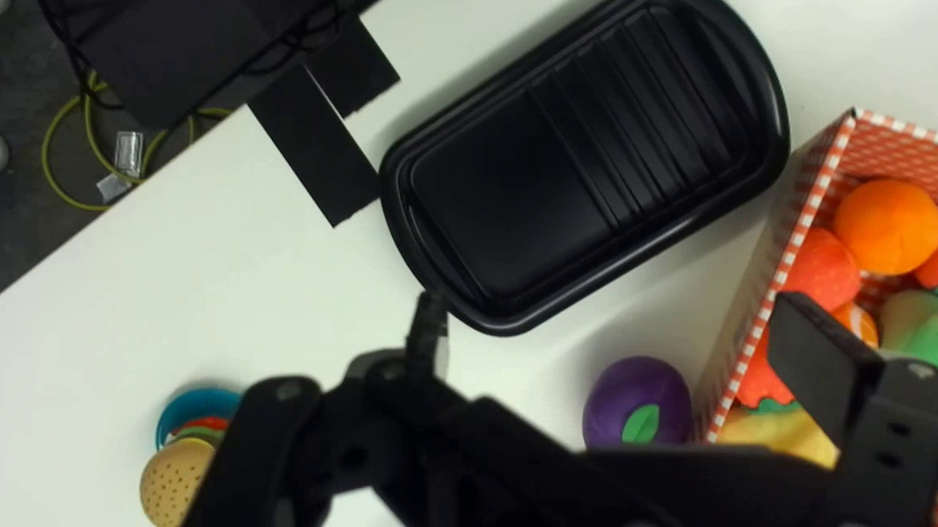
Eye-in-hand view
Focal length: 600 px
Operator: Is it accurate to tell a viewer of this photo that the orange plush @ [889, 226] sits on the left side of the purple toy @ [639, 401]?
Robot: no
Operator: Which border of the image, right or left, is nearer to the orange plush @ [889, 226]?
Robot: right
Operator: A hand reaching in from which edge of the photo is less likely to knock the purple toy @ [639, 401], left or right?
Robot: left
